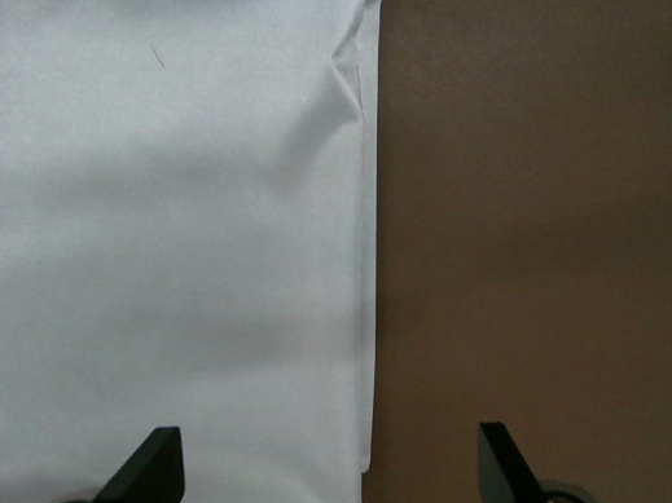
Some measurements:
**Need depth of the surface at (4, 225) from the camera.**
11.1 in

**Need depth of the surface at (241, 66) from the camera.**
10.1 in

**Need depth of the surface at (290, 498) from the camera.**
12.4 in

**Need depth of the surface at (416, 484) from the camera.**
12.9 in

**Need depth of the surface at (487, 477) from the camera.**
5.4 in

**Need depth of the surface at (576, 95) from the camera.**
10.3 in

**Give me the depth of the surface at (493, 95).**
10.4 in

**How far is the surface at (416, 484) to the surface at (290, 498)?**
3.3 in

